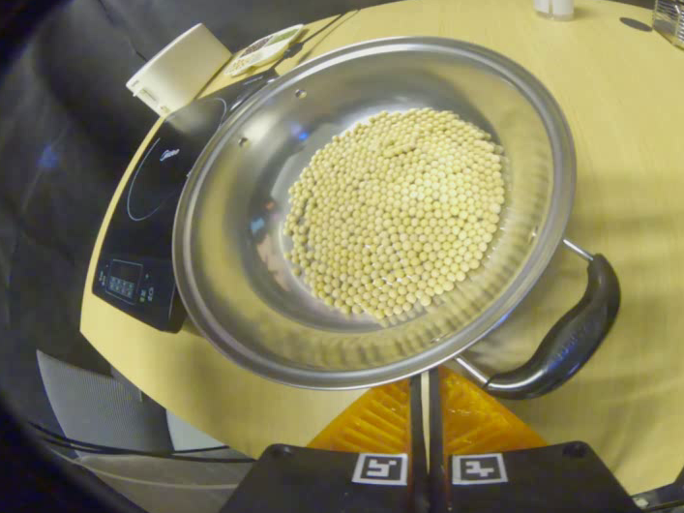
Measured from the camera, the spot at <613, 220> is 15.5cm away.
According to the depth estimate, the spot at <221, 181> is 25.3cm from the camera.
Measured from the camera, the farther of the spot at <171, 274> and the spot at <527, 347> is the spot at <171, 274>.
